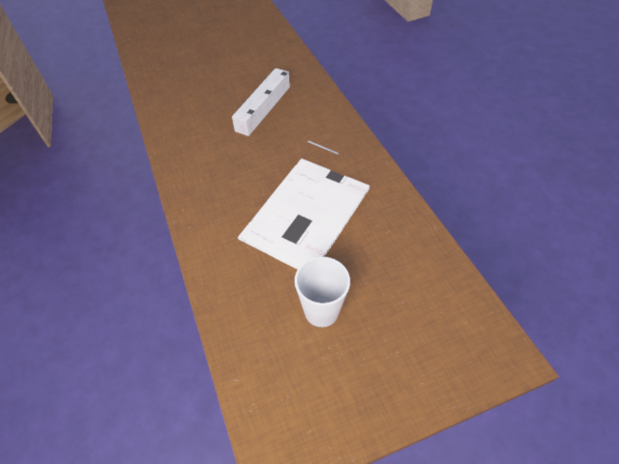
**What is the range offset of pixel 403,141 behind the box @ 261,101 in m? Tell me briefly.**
Estimated 1.06 metres.

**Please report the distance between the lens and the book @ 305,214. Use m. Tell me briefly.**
Somewhere near 0.92 metres.

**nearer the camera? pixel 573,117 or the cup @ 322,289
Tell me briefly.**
The cup @ 322,289, by the look of it.

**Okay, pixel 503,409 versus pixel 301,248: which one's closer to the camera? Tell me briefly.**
Pixel 301,248, it seems.

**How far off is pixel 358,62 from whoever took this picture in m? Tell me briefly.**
Somewhere near 2.51 metres.

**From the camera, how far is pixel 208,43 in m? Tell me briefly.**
Somewhere near 1.31 metres.

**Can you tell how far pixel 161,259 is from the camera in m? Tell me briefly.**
1.76 metres.

